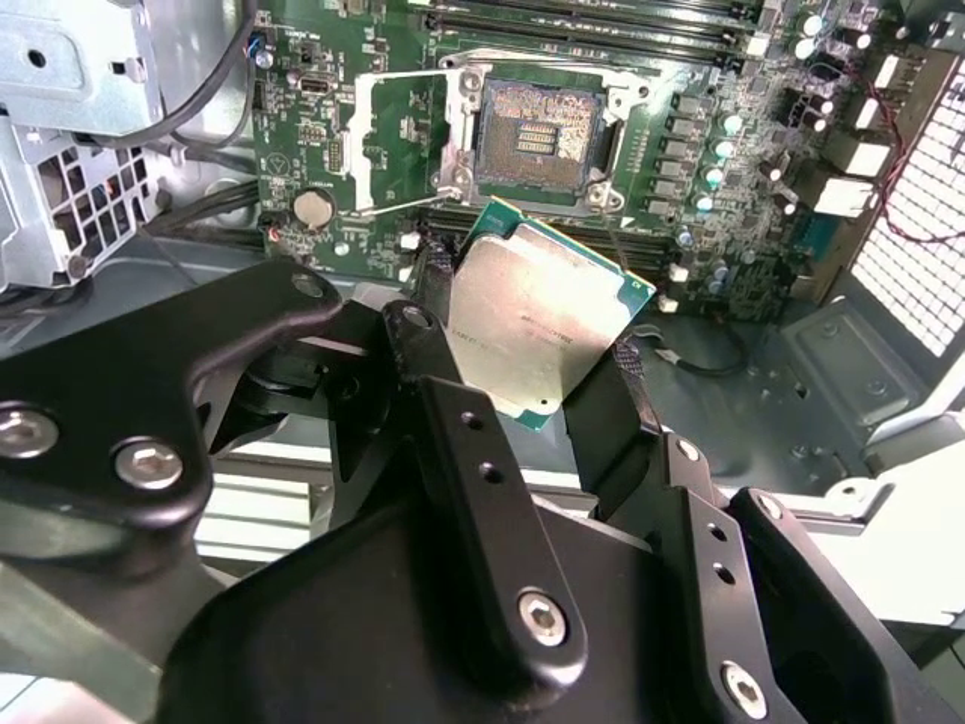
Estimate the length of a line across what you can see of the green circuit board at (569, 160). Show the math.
Physical size ≈ 28.6 cm
Endpoints: (258, 160), (814, 160)
Size in the image = 814 - 258 = 556 px
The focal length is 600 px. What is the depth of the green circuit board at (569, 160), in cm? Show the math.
Distance = focal length * physical size / size in the image = 600 * 28.6 / 556 = 30.9 cm
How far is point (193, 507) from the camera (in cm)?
6.3
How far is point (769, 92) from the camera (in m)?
0.28
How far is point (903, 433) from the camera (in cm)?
22.9
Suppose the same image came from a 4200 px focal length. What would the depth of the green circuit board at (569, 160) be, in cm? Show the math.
Distance = focal length * physical size / size in the image = 4200 * 28.6 / 556 = 216.0 cm
